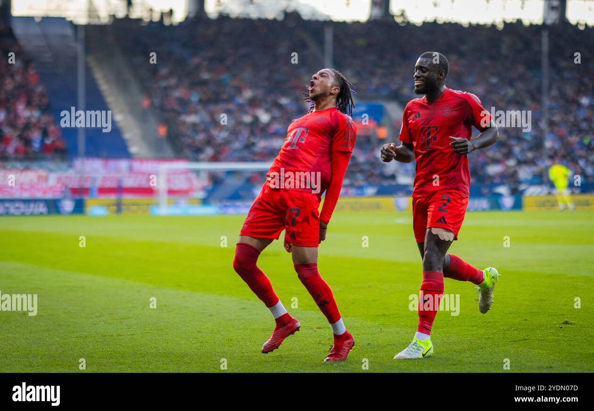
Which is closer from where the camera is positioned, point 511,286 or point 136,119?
point 511,286

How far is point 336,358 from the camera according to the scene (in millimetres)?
5391

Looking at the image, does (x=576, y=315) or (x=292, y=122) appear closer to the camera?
(x=292, y=122)

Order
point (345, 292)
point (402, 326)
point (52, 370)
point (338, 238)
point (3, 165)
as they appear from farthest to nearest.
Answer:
point (3, 165) > point (338, 238) > point (345, 292) > point (402, 326) > point (52, 370)

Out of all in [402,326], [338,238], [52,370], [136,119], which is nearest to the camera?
[52,370]

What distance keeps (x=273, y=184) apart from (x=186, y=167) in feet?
82.9

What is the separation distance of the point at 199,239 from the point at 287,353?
11.6 metres

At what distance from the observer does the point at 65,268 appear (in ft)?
38.7

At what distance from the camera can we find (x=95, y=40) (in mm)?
39258

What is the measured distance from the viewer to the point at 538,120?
1595 inches

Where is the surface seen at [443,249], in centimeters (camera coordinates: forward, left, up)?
(580, -114, -34)

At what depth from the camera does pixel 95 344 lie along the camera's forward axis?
6.07m

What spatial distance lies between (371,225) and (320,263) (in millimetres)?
9813

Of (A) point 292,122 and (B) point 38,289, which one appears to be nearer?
(A) point 292,122

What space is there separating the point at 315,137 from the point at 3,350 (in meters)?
2.96

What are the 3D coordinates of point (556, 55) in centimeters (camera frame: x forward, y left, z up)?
(4436, -1551, 895)

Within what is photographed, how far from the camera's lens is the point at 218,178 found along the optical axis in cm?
3442

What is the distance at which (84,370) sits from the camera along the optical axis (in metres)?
5.06

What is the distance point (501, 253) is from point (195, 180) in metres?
21.9

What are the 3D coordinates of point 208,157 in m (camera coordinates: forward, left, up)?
(36.08, 4.32, 2.34)

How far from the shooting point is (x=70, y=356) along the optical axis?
5.63 meters

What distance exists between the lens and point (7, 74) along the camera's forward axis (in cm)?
3488
